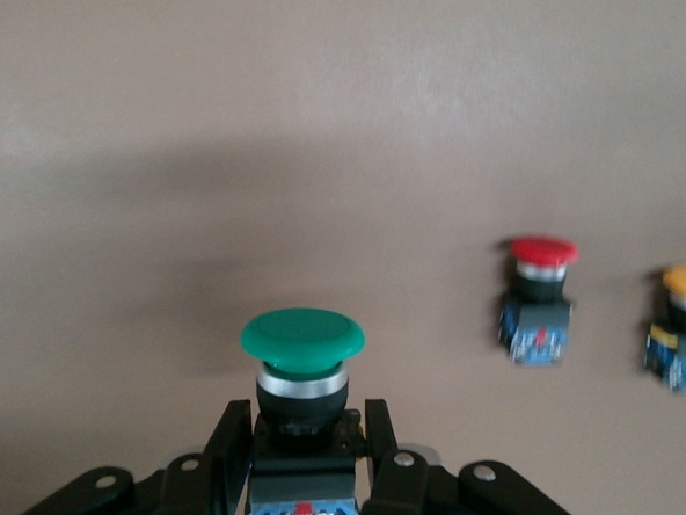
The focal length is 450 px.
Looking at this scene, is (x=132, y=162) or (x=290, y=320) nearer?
(x=290, y=320)

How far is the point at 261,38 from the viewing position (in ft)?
0.820

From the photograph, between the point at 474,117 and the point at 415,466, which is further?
the point at 474,117

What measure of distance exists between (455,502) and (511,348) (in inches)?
7.60

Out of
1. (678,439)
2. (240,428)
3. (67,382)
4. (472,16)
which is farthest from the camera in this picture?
(678,439)

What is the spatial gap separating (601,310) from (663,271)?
46 millimetres

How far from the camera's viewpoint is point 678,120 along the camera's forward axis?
0.889ft

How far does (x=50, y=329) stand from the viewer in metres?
0.295

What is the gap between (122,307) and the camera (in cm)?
29.3

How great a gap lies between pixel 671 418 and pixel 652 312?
0.092 meters

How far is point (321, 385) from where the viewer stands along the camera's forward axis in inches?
5.06

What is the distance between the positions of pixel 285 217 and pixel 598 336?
23.0 centimetres

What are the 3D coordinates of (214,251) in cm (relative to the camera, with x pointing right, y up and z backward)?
(-8.1, 0.4, -28.4)

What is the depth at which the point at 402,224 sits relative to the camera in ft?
0.929

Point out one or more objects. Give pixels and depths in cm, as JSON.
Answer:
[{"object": "yellow-capped button", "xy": [684, 323], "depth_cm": 28.5}, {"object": "red-capped button", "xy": [538, 292], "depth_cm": 27.5}, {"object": "green-capped button", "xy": [303, 336], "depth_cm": 13.4}]

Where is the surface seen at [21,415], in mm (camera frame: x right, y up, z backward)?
(-229, -113, -313)

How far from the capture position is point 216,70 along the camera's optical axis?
25.4 centimetres

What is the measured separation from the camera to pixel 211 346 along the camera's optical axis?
0.303 meters
